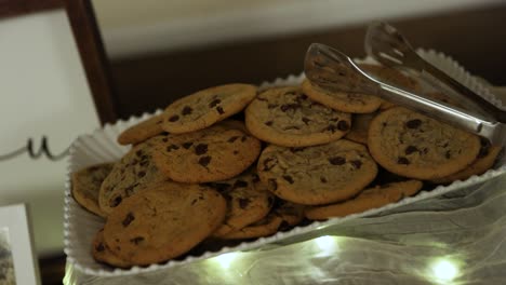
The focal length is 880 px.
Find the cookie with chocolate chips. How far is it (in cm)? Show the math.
Position in the image: (163, 222)
Edge pixels: (105, 242), (225, 202)
Size in pixels = √((225 - 105)² + (242 - 202)²) = 126 px
Real size ≈ 7.6 cm
Depth = focal length × real size / size in pixels = 880 × 7.6 / 126 = 53.1 cm
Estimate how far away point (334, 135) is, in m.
0.561
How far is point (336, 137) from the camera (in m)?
0.562
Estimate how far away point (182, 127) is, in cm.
56.9
